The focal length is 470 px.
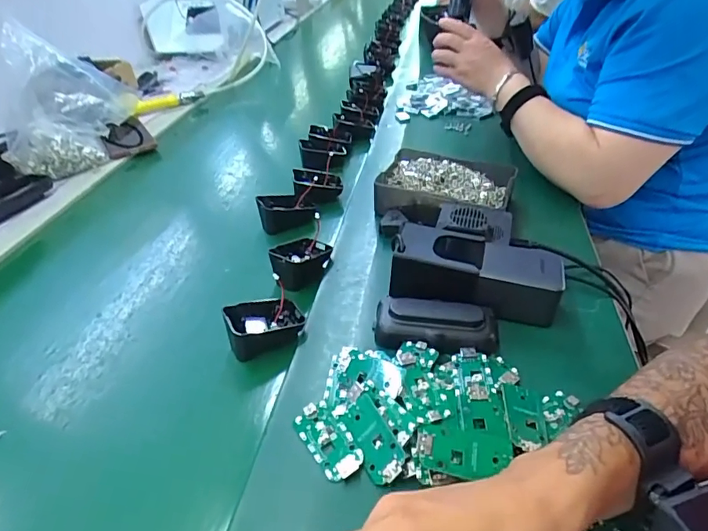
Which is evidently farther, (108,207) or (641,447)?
(108,207)

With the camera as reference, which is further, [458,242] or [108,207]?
[108,207]

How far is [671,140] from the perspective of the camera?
1.786 feet

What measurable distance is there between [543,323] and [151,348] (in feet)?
1.25

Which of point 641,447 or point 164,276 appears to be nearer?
point 641,447

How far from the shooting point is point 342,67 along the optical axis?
1311 millimetres

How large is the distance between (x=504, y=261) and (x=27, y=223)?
2.120ft

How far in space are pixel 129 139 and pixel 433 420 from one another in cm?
94.3

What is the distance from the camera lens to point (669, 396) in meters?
0.30

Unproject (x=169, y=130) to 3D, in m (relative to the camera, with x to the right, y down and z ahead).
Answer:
(-0.390, -0.287, 1.014)

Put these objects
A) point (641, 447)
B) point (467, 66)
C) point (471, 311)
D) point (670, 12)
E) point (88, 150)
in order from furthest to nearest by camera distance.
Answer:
1. point (88, 150)
2. point (467, 66)
3. point (670, 12)
4. point (471, 311)
5. point (641, 447)

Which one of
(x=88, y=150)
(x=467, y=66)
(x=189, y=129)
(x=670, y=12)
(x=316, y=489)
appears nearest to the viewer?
(x=316, y=489)

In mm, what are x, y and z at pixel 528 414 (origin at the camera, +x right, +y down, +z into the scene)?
(132, 112, 357)

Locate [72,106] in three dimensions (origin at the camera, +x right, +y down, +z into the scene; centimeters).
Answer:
(-41.8, -23.8, 71.7)

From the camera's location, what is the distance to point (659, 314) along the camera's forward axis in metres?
0.69

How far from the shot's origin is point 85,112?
0.74m

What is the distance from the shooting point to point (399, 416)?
1.134 feet

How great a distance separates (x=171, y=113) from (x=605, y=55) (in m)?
0.82

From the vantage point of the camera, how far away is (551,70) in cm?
70.2

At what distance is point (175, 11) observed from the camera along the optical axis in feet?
4.41

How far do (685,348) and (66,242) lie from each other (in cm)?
80.2

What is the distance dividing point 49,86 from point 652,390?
2.870 feet

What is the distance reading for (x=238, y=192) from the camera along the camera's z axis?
755 mm
